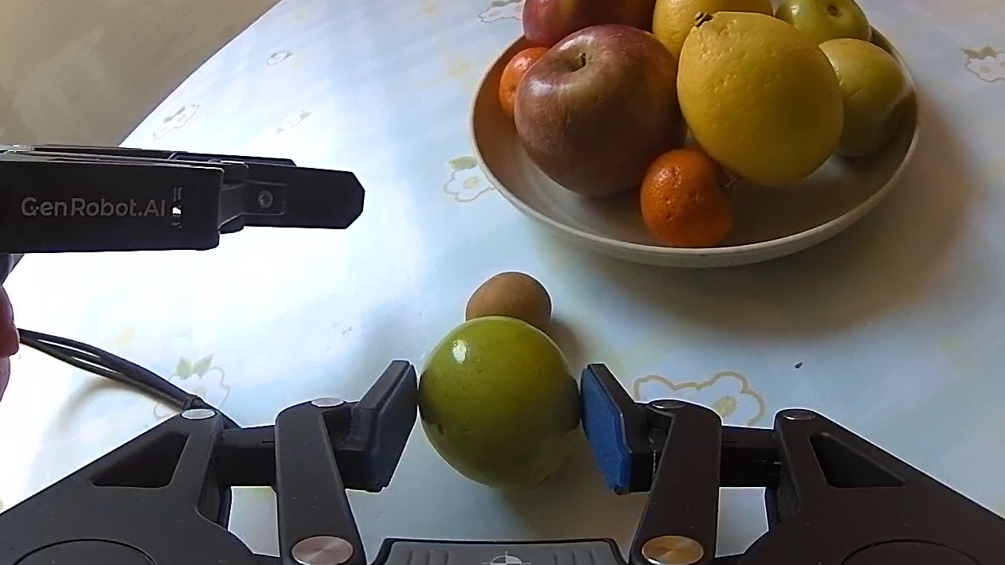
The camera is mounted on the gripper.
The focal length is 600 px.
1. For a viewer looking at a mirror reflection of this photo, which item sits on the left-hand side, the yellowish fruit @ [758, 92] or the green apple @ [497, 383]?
The yellowish fruit.
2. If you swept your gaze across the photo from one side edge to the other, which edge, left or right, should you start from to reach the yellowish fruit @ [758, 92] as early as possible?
Right.
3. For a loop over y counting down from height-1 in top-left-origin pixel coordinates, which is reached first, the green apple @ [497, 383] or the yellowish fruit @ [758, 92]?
The green apple.
